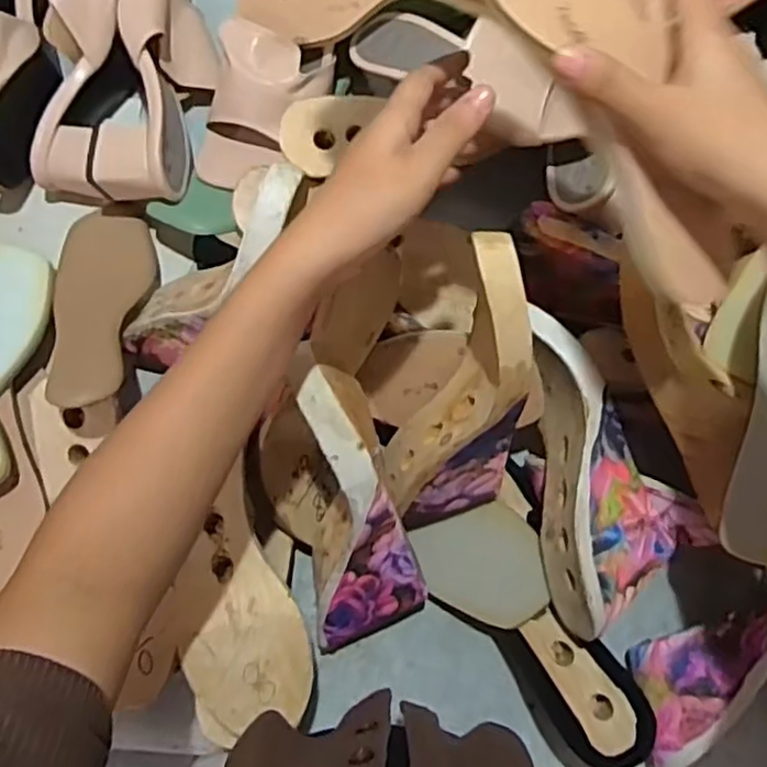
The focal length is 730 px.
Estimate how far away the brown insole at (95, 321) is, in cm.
57.0
